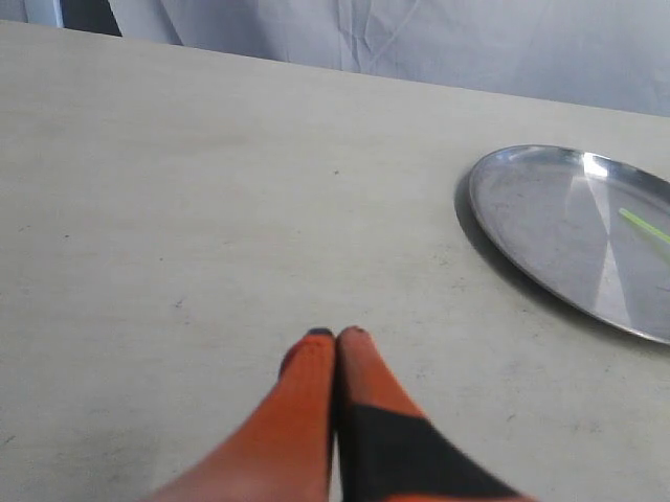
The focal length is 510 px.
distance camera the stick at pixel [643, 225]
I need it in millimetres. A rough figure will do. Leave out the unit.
423
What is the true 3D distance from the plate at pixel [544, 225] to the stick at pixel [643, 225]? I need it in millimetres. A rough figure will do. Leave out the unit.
93
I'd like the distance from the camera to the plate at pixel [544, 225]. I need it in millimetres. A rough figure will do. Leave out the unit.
397
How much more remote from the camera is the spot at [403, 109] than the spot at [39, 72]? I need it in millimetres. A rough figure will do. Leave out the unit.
73
